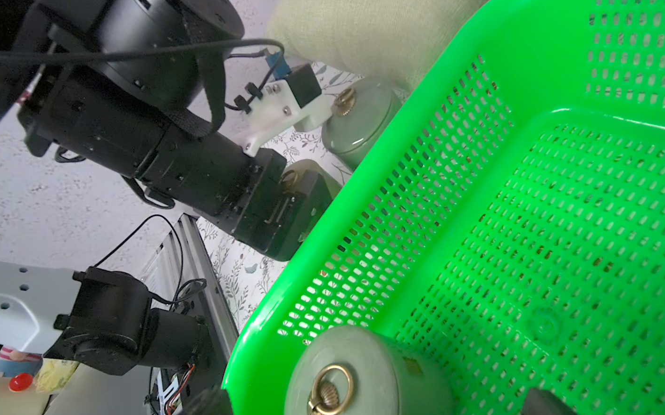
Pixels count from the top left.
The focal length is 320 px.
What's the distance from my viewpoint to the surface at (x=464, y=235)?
~25.7 centimetres
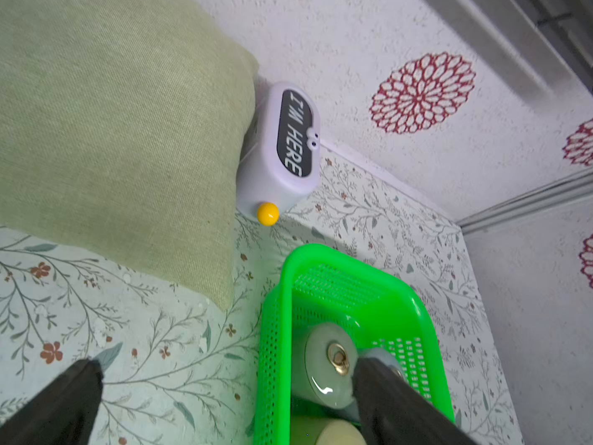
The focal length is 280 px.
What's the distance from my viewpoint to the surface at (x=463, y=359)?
~63.6 centimetres
